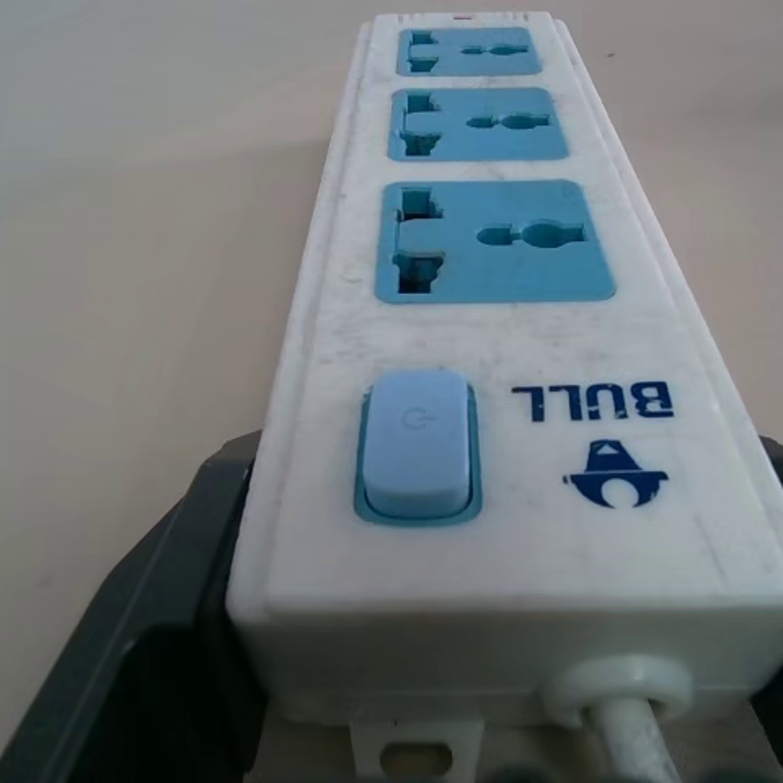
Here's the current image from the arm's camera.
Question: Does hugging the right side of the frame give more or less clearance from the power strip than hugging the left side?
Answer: less

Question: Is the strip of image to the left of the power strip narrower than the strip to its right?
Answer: no

